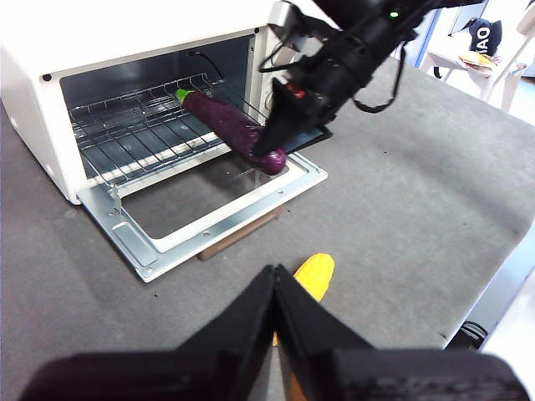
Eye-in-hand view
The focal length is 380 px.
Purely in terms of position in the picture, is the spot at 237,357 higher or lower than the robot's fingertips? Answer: The spot at 237,357 is lower in the picture.
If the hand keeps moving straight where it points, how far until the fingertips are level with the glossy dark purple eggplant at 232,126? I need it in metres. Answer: 0.343 m or so.
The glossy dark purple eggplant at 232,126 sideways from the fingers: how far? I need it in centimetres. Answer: Probably 4.9 cm left.
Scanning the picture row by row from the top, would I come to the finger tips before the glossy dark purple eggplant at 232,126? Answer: No.
